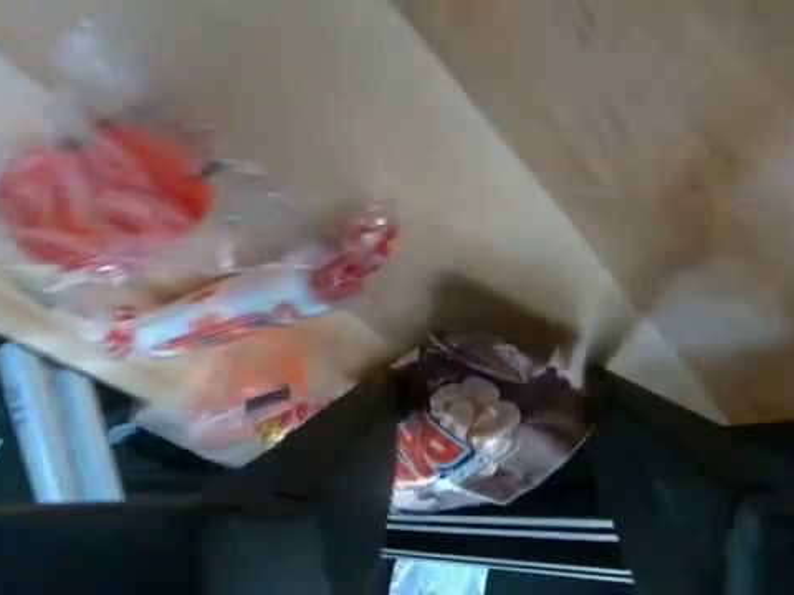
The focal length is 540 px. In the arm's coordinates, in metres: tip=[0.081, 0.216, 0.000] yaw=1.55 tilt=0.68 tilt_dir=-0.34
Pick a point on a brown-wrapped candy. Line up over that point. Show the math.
Brown-wrapped candy: pixel (490, 428)
Where the gripper would land: (501, 390)
Gap right in the picture ≈ 0.000 m
Gap up in the picture ≈ 0.008 m, after correcting for the viewing angle (in raw pixels, the point is below the landing spot)
Picture right, in the arm's axes = (cos(yaw), sin(yaw)) = (cos(1.55), sin(1.55)) = (0.021, 1.000)
Picture up, in the arm's axes = (-sin(yaw), cos(yaw)) = (-1.000, 0.021)
Move = gap right * picture right + gap up * picture up = 0.000 * (0.021, 1.000) + 0.008 * (-1.000, 0.021) = (-0.008, 0.000) m
New position = tip + move = (0.081, 0.216) + (-0.008, 0.000) = (0.073, 0.216) m
Distance to move = sqrt((-0.008)^2 + 0.000^2) = 0.008 m
Lined up before moving (within 0.02 m)? 0.008 < 0.02, so yes
